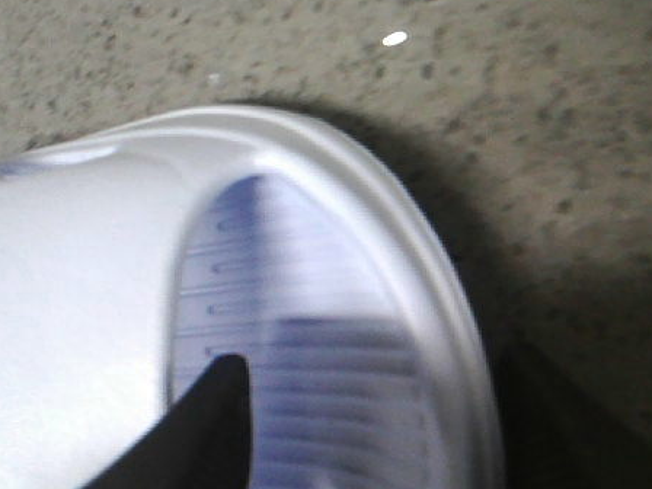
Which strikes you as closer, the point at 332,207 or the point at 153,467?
the point at 153,467

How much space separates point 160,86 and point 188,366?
0.247 ft

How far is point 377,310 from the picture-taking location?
4.65 inches

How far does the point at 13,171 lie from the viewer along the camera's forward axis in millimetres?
144

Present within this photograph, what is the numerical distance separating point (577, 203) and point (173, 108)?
99 millimetres

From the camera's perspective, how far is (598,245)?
0.121 metres

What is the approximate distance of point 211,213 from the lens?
0.134 metres

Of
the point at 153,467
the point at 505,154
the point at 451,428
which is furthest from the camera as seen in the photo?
the point at 505,154

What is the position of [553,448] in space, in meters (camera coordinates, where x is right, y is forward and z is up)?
(0.028, 0.087, -0.025)

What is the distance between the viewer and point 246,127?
13.6 cm

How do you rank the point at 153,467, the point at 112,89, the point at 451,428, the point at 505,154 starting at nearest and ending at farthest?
the point at 153,467, the point at 451,428, the point at 505,154, the point at 112,89

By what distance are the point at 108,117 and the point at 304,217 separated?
0.274 ft

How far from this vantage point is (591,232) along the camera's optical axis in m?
0.122

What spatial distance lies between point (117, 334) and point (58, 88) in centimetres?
10.1

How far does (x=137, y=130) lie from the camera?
0.509ft

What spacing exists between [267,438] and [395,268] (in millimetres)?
39

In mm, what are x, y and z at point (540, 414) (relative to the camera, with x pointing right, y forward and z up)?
(28, 92, -22)

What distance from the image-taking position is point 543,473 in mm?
92

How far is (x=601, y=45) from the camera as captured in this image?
0.121 metres

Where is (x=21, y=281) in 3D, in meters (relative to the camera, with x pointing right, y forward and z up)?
(-0.054, 0.132, -0.006)

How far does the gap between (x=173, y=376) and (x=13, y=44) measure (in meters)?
0.131

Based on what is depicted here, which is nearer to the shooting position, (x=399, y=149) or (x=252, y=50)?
(x=399, y=149)

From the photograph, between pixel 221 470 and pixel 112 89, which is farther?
pixel 112 89
